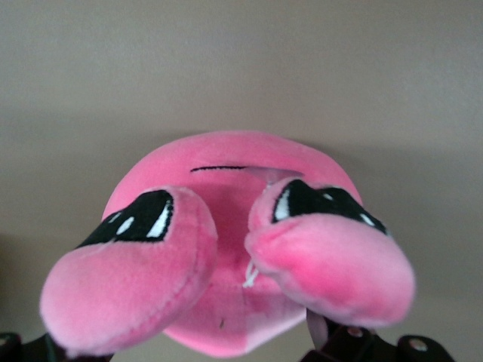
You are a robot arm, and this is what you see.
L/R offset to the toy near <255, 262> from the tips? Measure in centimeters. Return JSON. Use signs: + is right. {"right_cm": 1.6}
